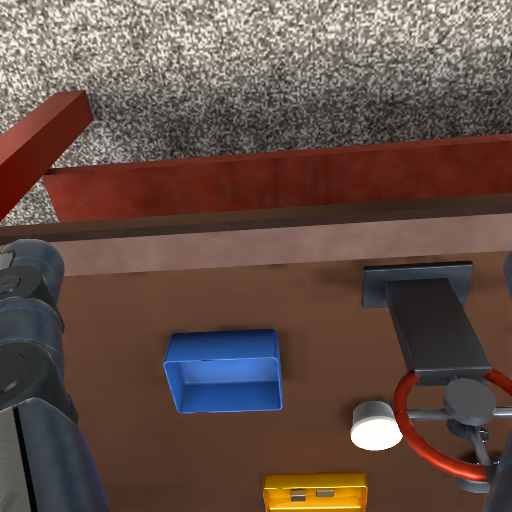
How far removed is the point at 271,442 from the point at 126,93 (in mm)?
1057

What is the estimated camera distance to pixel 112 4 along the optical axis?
49.79 inches

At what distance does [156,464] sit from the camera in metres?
1.013

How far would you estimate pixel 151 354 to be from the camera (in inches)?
32.07

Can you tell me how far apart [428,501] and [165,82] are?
1.291 m

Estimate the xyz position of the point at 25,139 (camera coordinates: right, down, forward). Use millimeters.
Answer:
(-529, -267, 1078)

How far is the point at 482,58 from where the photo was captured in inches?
51.79

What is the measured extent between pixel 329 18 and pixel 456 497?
122.8 centimetres

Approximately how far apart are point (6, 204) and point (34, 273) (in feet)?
3.264

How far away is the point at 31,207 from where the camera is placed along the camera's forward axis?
1638 millimetres

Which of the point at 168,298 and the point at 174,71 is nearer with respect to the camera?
the point at 168,298

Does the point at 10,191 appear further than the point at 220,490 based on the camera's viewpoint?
No

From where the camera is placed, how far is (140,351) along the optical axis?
81.1cm

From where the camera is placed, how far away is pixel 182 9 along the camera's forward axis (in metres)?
1.267

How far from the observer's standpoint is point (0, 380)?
0.077 metres

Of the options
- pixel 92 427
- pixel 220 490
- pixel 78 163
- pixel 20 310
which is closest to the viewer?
pixel 20 310

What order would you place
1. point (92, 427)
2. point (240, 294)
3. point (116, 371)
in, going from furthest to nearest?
1. point (92, 427)
2. point (116, 371)
3. point (240, 294)

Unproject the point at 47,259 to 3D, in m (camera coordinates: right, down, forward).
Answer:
(-0.051, 0.001, 0.114)

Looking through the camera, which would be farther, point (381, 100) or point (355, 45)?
point (381, 100)

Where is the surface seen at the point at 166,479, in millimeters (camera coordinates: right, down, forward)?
(-199, 497, 1046)

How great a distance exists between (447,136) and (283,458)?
1.060 metres

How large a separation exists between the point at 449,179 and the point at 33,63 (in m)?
1.193

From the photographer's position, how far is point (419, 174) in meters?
1.135
